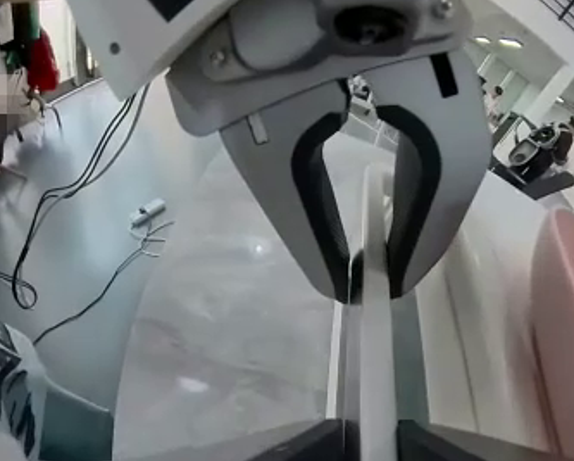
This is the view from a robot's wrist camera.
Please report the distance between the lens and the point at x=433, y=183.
about 98 mm
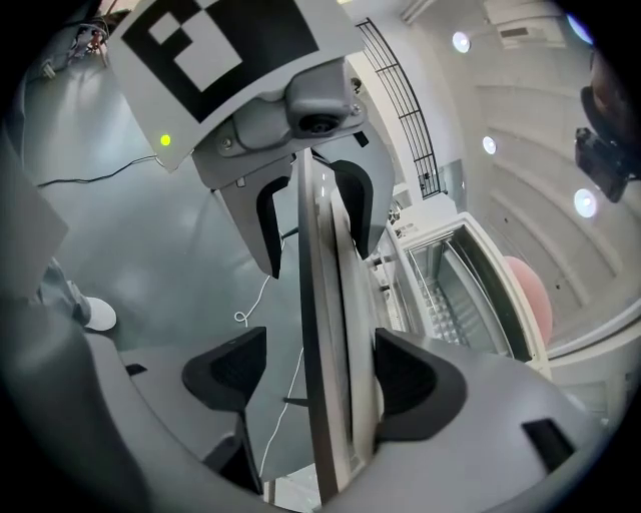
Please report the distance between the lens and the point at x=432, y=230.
about 310 mm
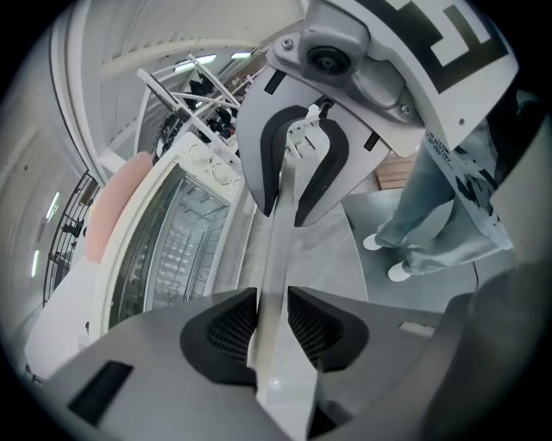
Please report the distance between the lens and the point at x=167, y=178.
about 194 mm
